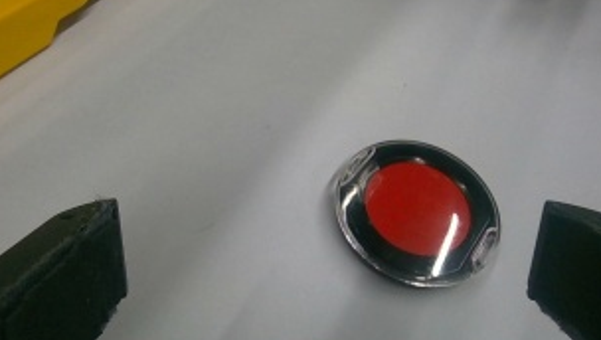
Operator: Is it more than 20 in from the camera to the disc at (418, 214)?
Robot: No
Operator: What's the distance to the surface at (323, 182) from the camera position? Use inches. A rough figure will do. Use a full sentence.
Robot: The camera is separated from the surface at (323, 182) by 7 in.
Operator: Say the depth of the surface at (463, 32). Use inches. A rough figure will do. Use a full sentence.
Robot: From the viewpoint of this photo, the surface at (463, 32) is 10 in away.
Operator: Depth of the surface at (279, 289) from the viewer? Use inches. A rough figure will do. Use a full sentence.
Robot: Measured from the camera, the surface at (279, 289) is 6 in away.
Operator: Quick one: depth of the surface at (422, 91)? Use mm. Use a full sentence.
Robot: The camera sees the surface at (422, 91) at a depth of 216 mm.
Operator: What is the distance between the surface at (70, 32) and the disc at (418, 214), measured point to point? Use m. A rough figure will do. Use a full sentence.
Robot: In the real scene, the surface at (70, 32) and the disc at (418, 214) are separated by 0.19 m, point to point.
